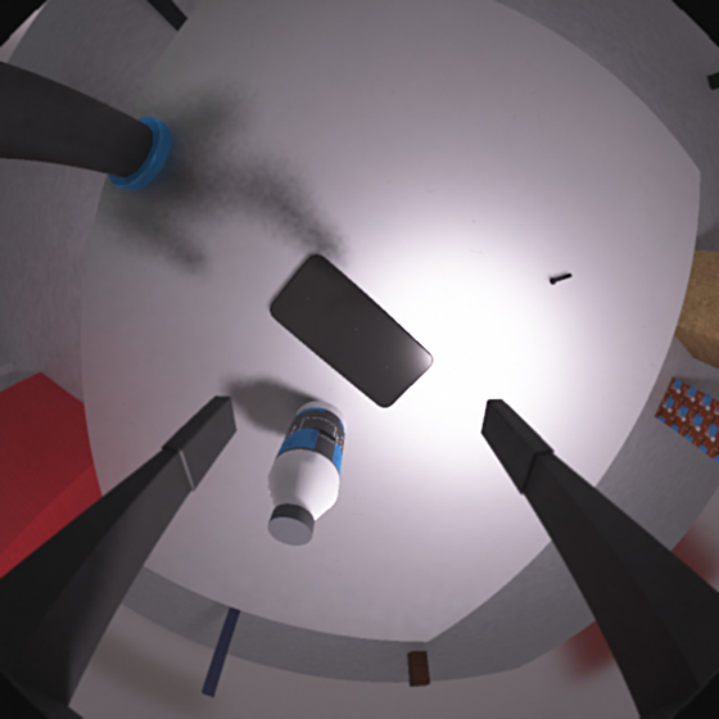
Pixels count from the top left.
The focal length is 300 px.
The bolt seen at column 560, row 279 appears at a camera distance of 24.8cm.
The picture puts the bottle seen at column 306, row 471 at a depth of 19.6cm.
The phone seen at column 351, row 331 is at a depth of 26.9cm.
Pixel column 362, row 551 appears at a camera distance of 37.2cm.
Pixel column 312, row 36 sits 17.8cm from the camera.
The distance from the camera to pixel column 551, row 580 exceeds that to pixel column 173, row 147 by 118.5cm.
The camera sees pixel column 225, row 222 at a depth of 24.7cm.
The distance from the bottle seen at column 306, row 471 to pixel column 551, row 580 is 242.7cm.
